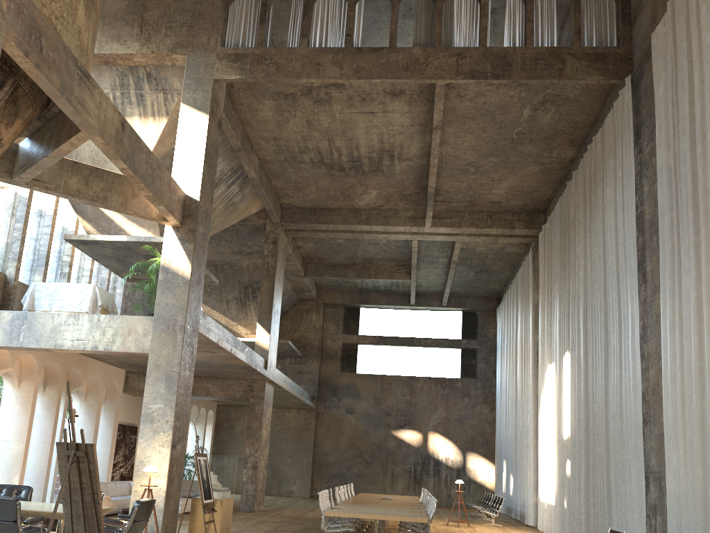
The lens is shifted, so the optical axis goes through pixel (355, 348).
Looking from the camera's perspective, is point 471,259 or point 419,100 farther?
point 471,259

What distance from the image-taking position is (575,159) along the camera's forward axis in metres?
15.2

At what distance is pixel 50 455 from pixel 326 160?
10.0 m

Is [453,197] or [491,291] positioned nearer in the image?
[453,197]

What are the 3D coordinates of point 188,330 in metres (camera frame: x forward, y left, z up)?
(11.26, 3.07, 0.34)

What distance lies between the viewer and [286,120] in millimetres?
14353

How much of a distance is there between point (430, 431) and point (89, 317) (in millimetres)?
17910

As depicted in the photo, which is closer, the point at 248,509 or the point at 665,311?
the point at 665,311

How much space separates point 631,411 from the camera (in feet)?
33.5

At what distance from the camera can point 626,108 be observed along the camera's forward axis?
11133 mm

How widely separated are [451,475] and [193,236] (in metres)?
18.3

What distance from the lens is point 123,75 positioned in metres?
12.8

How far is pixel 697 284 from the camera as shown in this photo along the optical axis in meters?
7.98

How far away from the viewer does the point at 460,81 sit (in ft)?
38.1

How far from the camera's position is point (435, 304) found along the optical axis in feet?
90.7

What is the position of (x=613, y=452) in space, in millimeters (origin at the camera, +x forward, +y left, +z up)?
(10887, -4615, -1854)

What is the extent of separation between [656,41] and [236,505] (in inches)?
653

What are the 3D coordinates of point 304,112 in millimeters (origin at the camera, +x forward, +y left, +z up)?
(13963, 1152, 5423)

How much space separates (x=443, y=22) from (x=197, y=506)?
10.6 m

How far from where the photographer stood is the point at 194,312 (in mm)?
11510

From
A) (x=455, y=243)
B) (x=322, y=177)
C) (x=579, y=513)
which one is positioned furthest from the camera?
(x=455, y=243)

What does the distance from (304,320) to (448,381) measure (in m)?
7.07

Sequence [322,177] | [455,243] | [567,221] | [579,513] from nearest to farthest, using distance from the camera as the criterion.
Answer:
[579,513] < [567,221] < [322,177] < [455,243]
